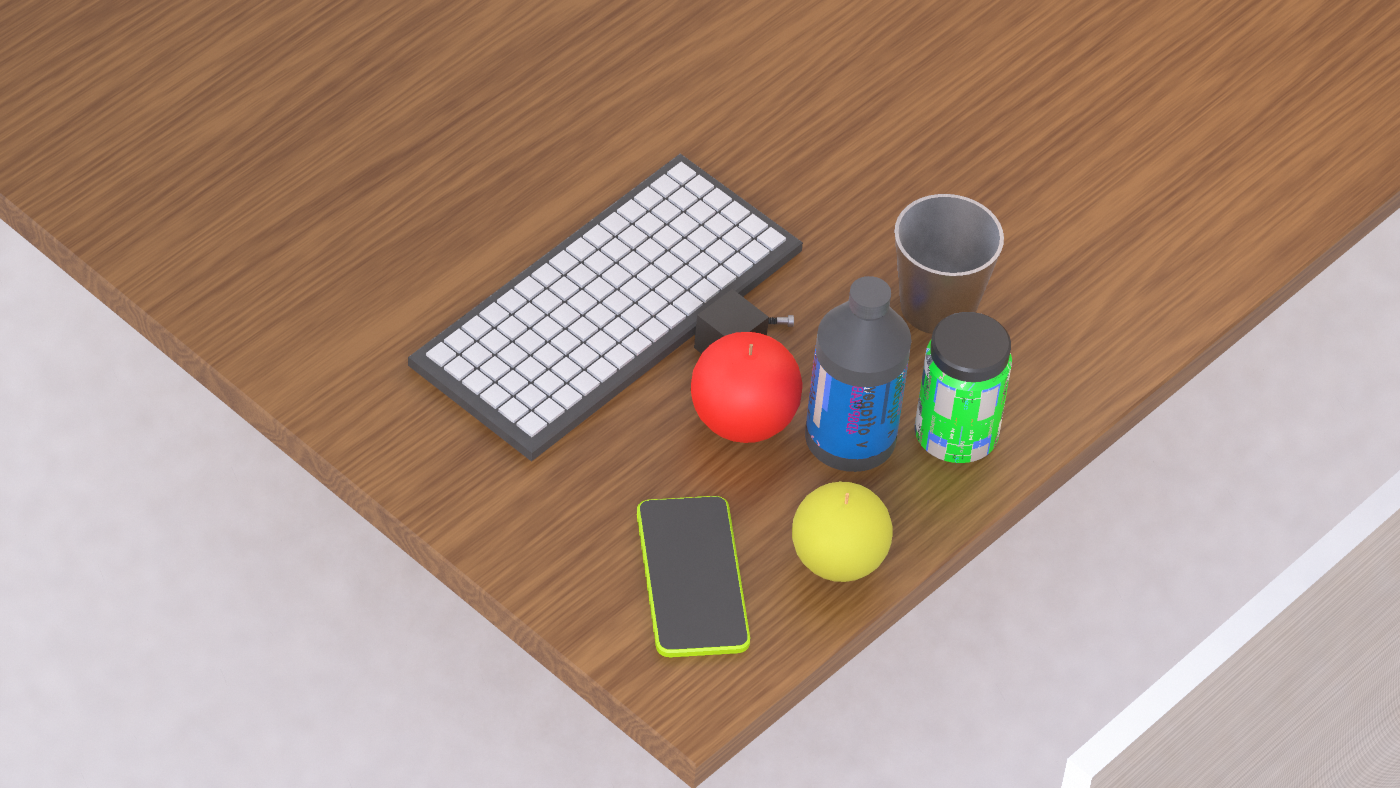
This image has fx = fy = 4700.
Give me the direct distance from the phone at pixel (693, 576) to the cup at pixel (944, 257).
about 0.36 metres
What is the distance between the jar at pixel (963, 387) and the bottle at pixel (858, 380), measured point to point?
about 0.08 metres
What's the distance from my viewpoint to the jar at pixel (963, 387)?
about 3.45 metres
